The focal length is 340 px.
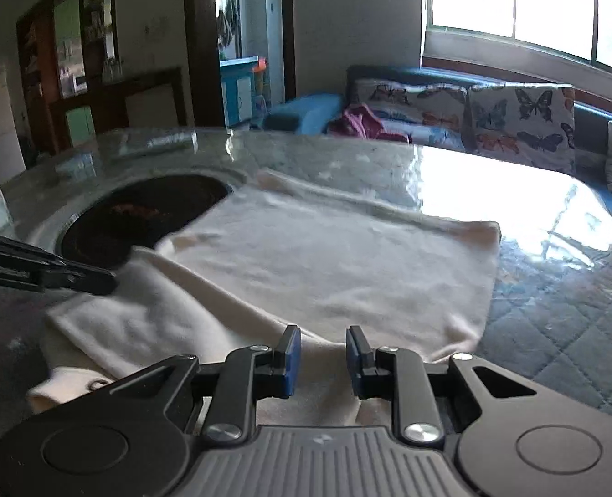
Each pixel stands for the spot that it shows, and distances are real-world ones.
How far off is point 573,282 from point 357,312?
0.210 meters

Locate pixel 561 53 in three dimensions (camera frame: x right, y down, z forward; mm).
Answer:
(1883, -1478, 1670)

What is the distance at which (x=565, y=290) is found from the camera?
0.763 feet

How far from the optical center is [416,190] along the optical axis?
395 millimetres

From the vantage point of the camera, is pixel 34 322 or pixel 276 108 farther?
pixel 276 108

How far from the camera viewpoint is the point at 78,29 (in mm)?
2962

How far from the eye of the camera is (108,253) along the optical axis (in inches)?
12.24

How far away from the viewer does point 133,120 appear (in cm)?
246.4

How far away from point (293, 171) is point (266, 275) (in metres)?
0.228

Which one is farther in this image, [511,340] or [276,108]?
[276,108]

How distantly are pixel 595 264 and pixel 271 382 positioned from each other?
0.354 m

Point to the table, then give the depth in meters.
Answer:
(573,315), 0.208 meters

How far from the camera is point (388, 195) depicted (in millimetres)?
385

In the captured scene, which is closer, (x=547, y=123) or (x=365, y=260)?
(x=365, y=260)

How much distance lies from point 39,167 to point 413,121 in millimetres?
1601

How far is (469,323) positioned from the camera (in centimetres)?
21.1

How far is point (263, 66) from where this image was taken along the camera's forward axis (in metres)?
3.394

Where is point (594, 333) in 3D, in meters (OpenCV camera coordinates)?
(0.226, 0.067, 0.189)
